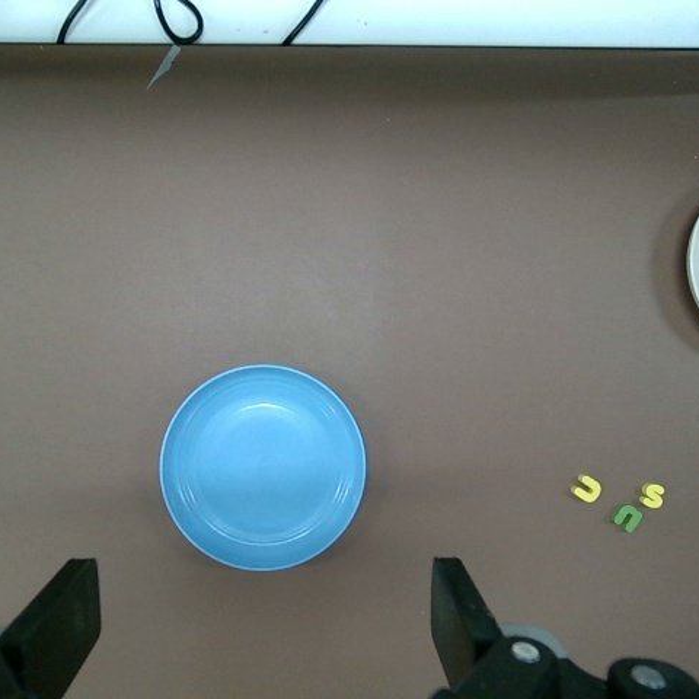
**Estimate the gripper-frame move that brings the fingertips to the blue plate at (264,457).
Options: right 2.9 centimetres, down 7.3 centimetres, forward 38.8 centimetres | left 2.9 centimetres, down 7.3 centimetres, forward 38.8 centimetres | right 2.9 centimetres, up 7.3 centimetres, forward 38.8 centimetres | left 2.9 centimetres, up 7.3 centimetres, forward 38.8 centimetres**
left 2.9 centimetres, down 7.3 centimetres, forward 38.8 centimetres

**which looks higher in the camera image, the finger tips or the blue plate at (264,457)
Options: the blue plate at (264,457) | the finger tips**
the blue plate at (264,457)

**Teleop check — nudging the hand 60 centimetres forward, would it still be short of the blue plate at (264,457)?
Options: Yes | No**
No

